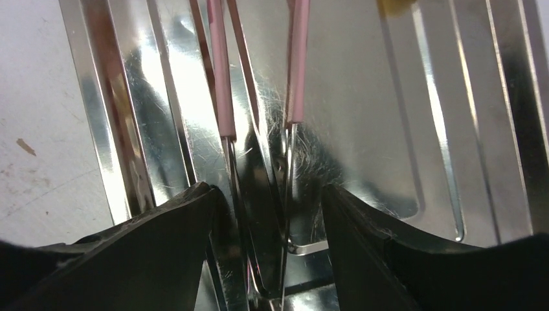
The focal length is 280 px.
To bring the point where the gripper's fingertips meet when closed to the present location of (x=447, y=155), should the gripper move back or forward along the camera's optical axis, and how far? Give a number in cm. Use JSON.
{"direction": "forward", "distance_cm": 2.1}

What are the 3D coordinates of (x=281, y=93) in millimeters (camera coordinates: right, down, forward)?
(6, -35, 162)

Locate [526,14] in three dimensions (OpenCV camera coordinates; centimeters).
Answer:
(15.0, -8.3, 16.5)

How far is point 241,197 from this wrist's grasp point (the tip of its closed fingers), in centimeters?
2.0

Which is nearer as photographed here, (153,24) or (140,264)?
(140,264)

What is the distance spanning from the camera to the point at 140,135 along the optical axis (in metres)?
0.156

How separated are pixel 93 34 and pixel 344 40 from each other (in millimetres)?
141

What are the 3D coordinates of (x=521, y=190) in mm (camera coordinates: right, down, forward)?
(156, 22, 174)

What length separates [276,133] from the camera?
162 millimetres

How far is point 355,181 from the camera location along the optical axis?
0.166m

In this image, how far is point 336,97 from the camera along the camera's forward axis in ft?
0.540

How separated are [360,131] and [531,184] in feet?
0.372

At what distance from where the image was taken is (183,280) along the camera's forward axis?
0.101 metres

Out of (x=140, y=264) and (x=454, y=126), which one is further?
(x=454, y=126)

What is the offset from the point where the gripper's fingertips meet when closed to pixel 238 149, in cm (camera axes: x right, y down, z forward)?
(-1.6, -2.1, 1.2)

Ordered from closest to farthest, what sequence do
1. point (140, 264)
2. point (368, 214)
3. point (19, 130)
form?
point (140, 264)
point (368, 214)
point (19, 130)

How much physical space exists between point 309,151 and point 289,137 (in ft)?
0.049

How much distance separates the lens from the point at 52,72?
153 millimetres

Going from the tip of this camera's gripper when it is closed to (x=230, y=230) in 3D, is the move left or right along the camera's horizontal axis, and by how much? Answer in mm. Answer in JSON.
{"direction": "left", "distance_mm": 21}

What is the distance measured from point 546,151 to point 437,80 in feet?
0.251

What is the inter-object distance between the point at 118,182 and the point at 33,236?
5.5 cm

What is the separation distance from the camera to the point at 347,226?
10.1cm

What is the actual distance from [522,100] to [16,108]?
0.293 metres

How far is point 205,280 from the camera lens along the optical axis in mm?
160

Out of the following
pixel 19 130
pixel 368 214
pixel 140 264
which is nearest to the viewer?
pixel 140 264

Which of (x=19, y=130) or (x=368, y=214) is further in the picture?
(x=19, y=130)

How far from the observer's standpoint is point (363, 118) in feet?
0.544
